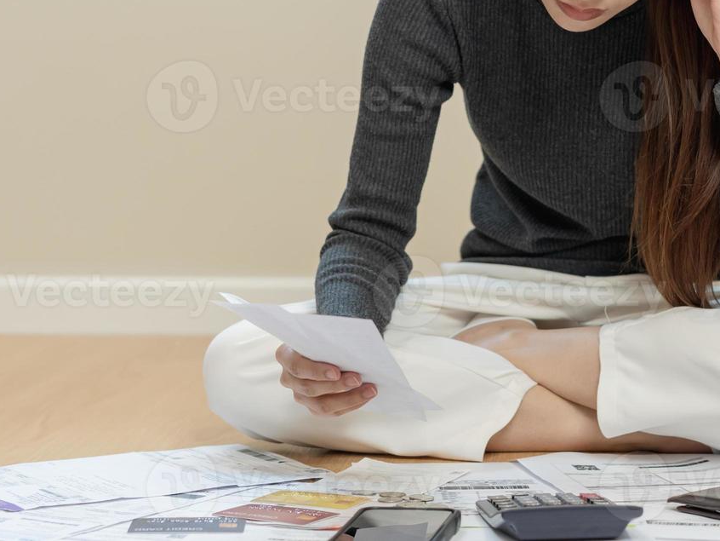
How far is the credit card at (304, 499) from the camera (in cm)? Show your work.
Edge pixels: (264, 495), (366, 503)
True size ~ 8.7 cm
Size in pixels = sqrt((366 - 264)**2 + (503 - 495)**2) = 102 px
Focal length ~ 1130 px
Distance = focal length * true size / size in pixels = 1130 * 8.7 / 102 = 96.4 cm
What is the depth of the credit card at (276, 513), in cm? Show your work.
Edge pixels: (225, 509), (328, 518)
True size ~ 8.3 cm
Size in pixels = sqrt((328 - 225)**2 + (518 - 509)**2) = 103 px
Distance = focal length * true size / size in pixels = 1130 * 8.3 / 103 = 91.1 cm
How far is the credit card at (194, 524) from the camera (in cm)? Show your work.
Edge pixels: (129, 524), (245, 524)
True size ~ 9.0 cm
Size in pixels = 245 - 129 = 116 px
Distance = focal length * true size / size in pixels = 1130 * 9.0 / 116 = 87.7 cm
